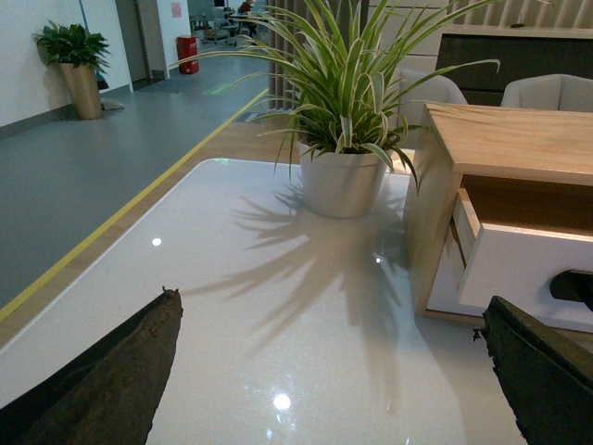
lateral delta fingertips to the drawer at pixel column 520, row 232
16.0 centimeters right
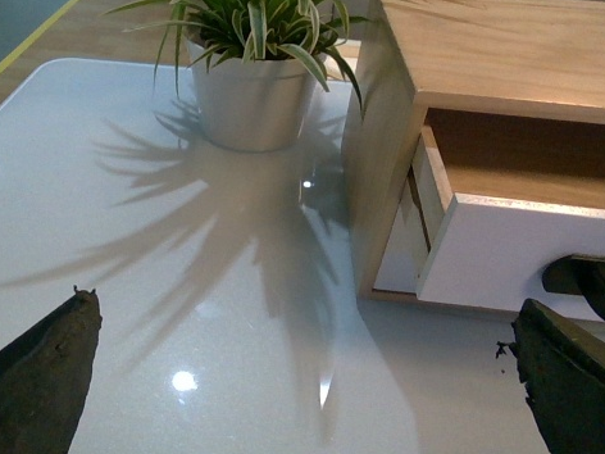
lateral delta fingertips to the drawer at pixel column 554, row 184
22.7 centimeters right
